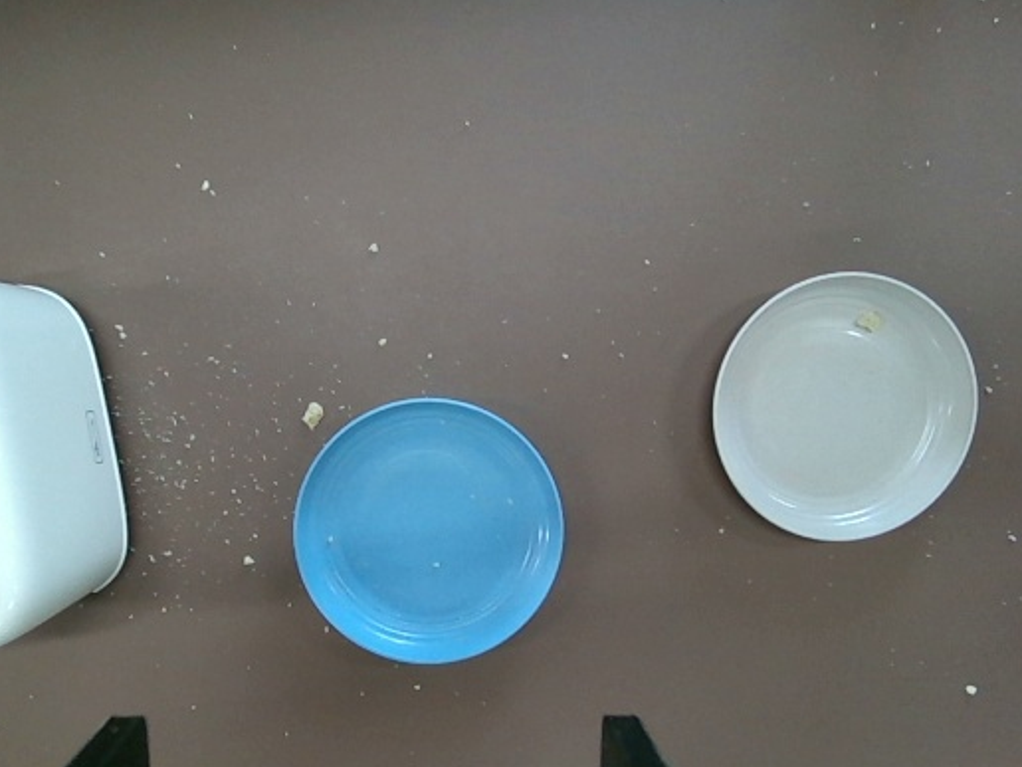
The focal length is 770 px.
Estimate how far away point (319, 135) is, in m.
0.557
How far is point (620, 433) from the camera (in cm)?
57.9
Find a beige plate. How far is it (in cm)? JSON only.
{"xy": [846, 407], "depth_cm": 57.1}
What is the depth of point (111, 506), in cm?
54.5
